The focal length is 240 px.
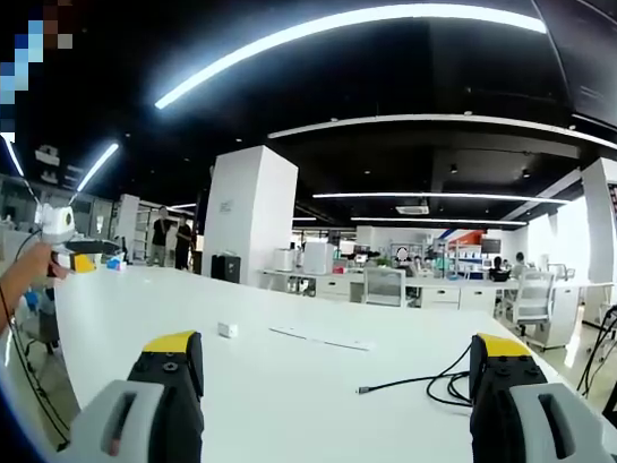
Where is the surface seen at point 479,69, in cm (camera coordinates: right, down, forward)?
(171.1, -172.8, 157.5)

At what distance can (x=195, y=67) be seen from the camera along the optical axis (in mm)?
2010

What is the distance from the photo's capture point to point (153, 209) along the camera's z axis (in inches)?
255.03

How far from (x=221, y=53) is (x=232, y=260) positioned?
8.461ft

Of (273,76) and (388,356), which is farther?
(273,76)

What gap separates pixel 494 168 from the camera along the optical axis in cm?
331.5

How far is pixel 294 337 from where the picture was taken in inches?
24.09

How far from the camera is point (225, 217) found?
11.639 ft

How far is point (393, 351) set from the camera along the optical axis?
518 millimetres

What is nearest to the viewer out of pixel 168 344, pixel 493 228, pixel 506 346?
pixel 506 346

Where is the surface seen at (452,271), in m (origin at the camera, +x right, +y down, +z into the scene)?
(3.421, 0.958, 4.939)

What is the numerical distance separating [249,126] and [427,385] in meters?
3.658

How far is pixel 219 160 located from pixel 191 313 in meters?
3.692

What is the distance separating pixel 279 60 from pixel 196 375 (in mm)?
2738

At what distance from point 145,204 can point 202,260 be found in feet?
14.813

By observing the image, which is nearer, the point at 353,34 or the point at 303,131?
the point at 353,34

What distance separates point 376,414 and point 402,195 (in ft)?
17.176

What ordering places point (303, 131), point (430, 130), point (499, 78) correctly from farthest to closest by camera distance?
1. point (303, 131)
2. point (430, 130)
3. point (499, 78)

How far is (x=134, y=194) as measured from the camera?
6.096m

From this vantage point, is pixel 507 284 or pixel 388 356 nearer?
pixel 388 356

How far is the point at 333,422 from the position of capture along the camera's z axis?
0.248 m

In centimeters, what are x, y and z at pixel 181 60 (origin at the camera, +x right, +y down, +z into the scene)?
(-147.2, -186.9, 186.3)

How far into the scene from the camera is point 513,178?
11.205ft
